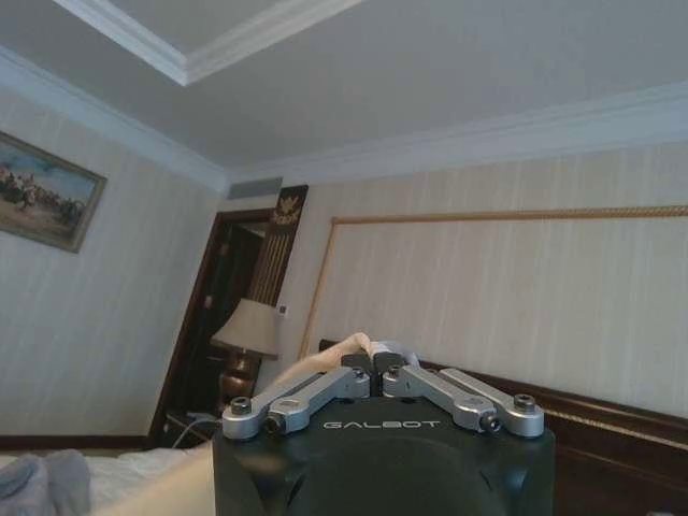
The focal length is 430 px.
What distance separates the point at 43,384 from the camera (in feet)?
9.74

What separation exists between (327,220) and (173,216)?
1.53 metres

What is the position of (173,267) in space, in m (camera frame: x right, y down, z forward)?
(-1.490, 0.025, 3.648)

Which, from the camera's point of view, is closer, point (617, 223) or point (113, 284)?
point (617, 223)

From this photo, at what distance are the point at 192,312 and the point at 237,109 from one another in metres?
1.80

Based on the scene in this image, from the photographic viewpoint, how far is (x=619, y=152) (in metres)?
1.85

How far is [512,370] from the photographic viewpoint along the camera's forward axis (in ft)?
6.07

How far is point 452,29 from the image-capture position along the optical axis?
5.657ft

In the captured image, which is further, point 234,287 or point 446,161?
point 234,287

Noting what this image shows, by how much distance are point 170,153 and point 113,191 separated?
1.932ft

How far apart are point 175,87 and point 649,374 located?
9.517 feet

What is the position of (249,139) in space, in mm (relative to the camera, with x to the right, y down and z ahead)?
(-727, -944, 3191)

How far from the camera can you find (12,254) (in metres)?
2.81

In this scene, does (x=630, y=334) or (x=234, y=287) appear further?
(x=234, y=287)

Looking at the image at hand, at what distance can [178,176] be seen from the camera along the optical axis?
365.3 centimetres

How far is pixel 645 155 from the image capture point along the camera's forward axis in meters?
1.78

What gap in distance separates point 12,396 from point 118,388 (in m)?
0.69

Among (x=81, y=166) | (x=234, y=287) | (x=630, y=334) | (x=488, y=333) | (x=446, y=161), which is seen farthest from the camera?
(x=234, y=287)

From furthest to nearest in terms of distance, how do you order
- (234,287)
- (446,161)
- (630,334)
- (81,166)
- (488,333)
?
1. (234,287)
2. (81,166)
3. (446,161)
4. (488,333)
5. (630,334)

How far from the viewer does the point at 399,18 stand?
1.74 meters

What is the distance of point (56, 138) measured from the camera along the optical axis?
2.96 metres

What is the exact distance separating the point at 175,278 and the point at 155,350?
627 mm

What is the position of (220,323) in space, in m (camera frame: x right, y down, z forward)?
(-1.118, 0.524, 3.778)
